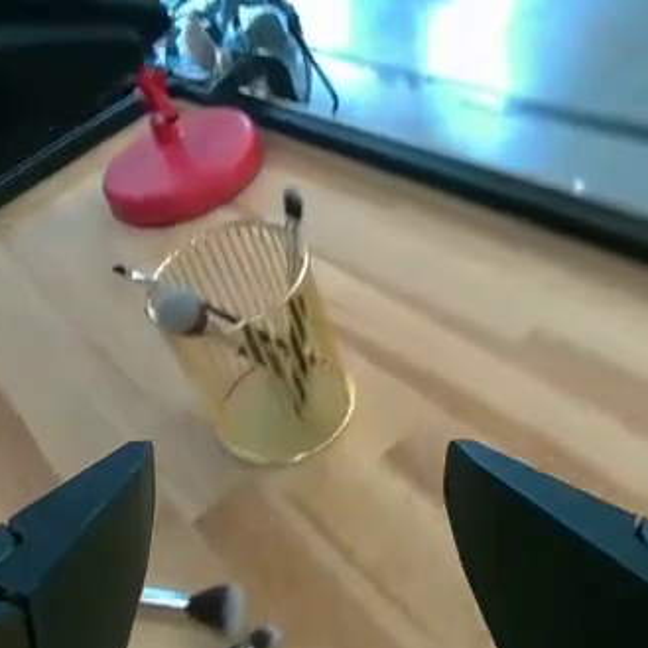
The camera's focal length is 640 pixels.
### How should I move — left/right, up/down — so the gripper aims at the big soft-tipped brush at [209, 607]? Use a full sentence.
Depth aside, aligning with the big soft-tipped brush at [209, 607] needs a move of 0.029m to the left and 0.147m down.

### What's the distance from my viewpoint to the big soft-tipped brush at [209, 607]? Use a full sentence.
The estimated depth of the big soft-tipped brush at [209, 607] from the camera is 0.281m.

